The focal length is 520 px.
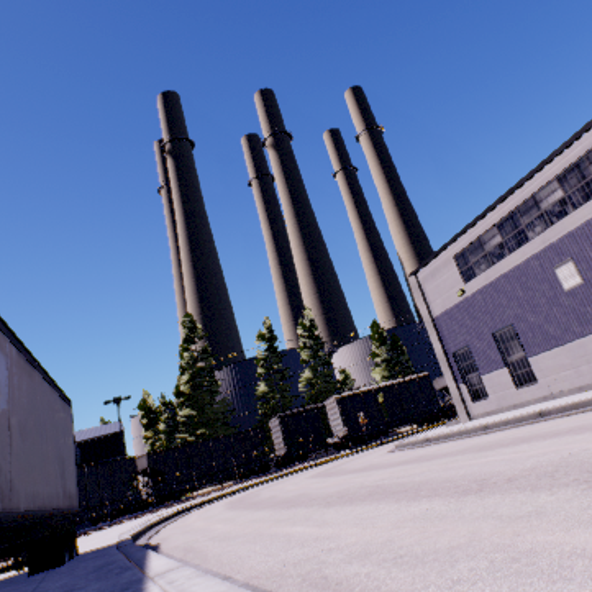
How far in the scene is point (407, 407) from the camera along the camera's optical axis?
54.8 metres

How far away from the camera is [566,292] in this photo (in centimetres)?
1954

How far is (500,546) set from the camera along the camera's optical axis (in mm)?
3932

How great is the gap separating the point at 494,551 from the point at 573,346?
60.2 ft

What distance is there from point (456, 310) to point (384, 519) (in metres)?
20.6

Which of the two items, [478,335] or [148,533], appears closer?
[148,533]

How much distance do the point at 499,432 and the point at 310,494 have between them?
20.3ft

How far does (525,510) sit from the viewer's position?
481cm

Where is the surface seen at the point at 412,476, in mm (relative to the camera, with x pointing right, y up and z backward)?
(2321, -3430, -11091)

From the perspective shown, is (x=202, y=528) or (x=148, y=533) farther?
(x=148, y=533)

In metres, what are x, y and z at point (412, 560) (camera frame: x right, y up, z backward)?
(0.89, -1.93, -4.36)

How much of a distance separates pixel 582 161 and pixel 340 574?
1766cm

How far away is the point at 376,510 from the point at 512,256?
1673cm

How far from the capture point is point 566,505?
451 cm

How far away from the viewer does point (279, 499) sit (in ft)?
54.8

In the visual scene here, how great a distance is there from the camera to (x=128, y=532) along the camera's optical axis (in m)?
17.7

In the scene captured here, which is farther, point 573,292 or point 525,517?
point 573,292

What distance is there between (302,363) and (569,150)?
50782 millimetres

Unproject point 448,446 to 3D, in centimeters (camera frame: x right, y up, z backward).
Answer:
(473, -446, -1712)

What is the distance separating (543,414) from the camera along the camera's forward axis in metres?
15.9

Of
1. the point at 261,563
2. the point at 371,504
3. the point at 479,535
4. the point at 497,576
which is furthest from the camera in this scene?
the point at 371,504

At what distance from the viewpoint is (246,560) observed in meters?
6.93

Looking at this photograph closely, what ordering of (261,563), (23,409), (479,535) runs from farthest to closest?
(23,409) > (261,563) > (479,535)
